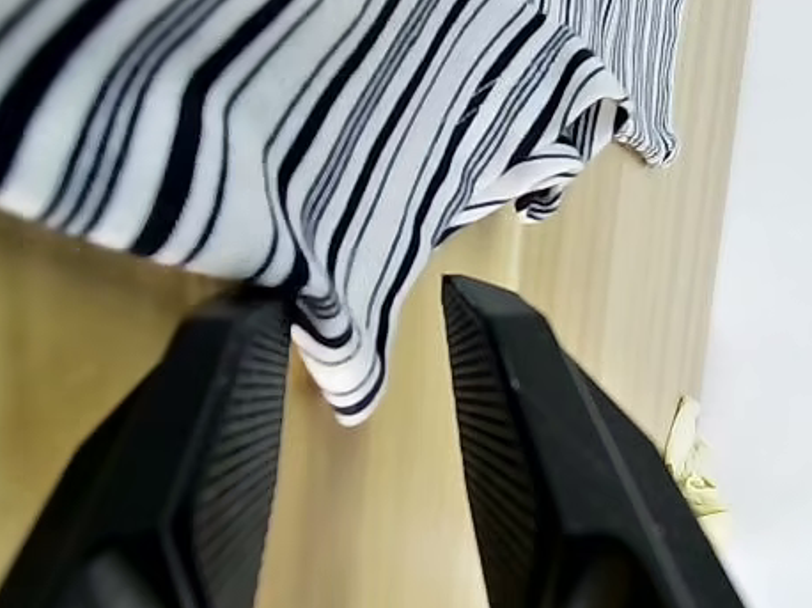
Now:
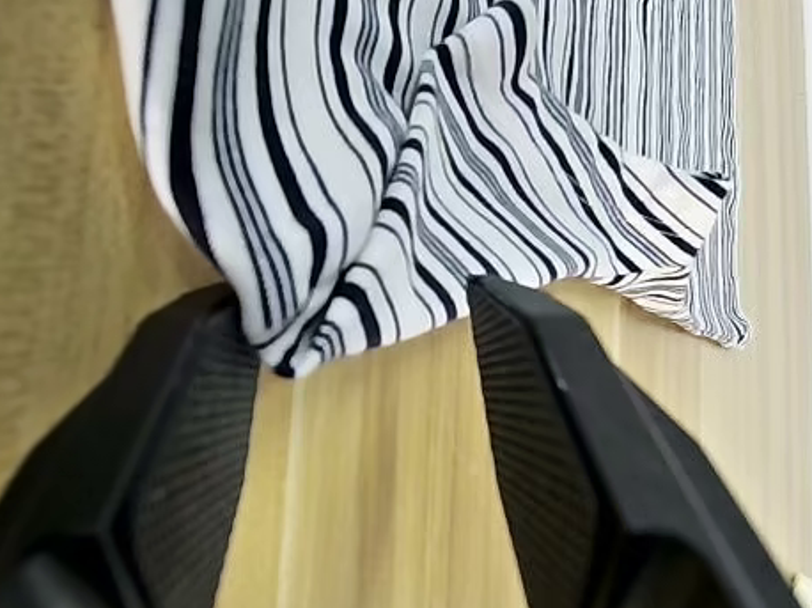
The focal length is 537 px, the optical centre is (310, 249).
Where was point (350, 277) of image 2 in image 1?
moved
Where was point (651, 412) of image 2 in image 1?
on the gripper
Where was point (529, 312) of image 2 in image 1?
on the gripper
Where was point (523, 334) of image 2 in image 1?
on the gripper
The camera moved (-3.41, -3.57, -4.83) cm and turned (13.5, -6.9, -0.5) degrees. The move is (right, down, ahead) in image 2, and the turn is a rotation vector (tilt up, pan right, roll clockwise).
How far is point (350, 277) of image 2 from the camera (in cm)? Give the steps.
In image 1: it moved, so can't triangulate
Depth ≈ 11.2 cm
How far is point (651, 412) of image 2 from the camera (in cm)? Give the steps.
In image 1: it moves with the camera, so can't triangulate
Depth ≈ 6.2 cm
